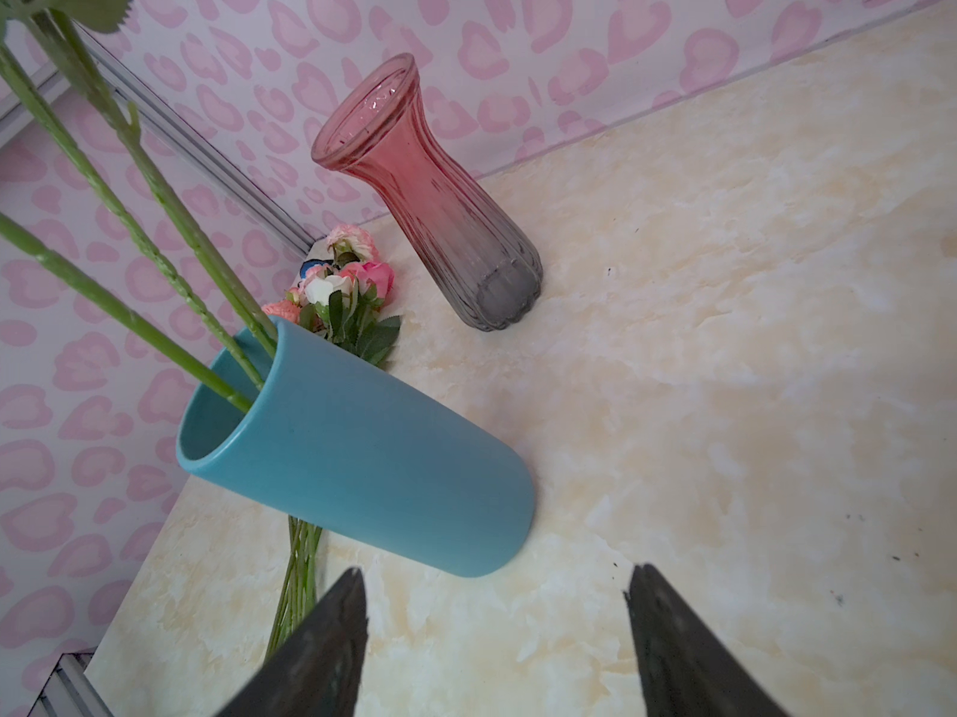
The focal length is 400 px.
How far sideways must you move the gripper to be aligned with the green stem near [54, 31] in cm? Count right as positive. -13.7
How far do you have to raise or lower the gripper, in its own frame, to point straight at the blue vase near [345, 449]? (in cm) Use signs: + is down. 2.9
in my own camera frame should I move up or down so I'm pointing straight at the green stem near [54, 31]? up
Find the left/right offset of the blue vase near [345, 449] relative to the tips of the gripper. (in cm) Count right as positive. -6.6
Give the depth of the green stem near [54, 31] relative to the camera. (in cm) 12.6
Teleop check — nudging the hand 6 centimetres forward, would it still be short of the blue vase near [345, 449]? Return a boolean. True
